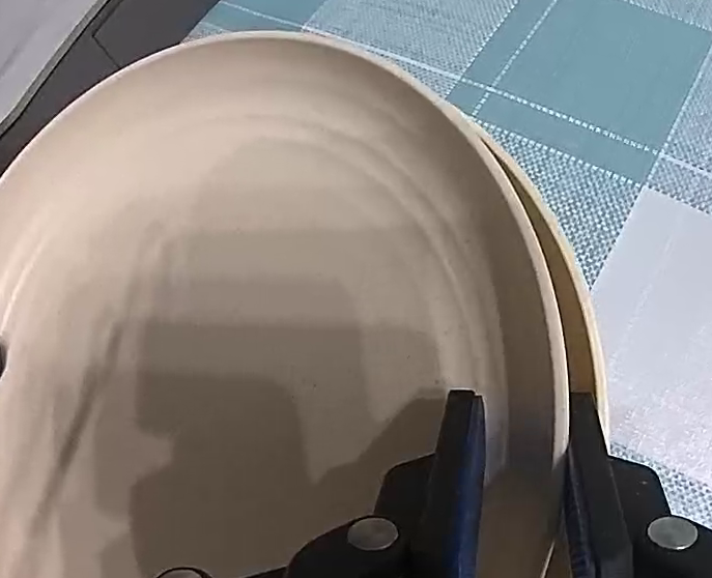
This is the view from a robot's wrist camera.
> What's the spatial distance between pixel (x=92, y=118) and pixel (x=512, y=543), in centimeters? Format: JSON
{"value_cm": 17.0}
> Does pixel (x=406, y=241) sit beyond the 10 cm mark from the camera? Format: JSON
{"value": true}
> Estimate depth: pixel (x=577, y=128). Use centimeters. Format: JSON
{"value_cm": 18.5}
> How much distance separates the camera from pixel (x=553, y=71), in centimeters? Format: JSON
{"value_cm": 19.5}
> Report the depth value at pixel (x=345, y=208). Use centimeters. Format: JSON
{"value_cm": 16.7}
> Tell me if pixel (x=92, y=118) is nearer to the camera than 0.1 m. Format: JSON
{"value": false}
